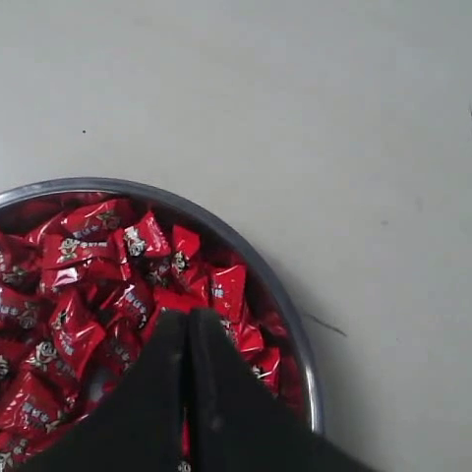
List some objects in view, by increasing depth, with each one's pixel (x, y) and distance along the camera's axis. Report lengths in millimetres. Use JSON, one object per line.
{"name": "red wrapped candy", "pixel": [76, 333], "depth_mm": 247}
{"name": "red wrapped candy", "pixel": [44, 360], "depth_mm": 247}
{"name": "red wrapped candy", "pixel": [121, 347], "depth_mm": 254}
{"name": "red wrapped candy", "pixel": [227, 284], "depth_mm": 258}
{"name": "red wrapped candy", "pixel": [146, 238], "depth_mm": 261}
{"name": "red wrapped candy", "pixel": [93, 222], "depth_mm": 263}
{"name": "red wrapped candy", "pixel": [134, 302], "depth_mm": 263}
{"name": "red wrapped candy", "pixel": [35, 236], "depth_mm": 271}

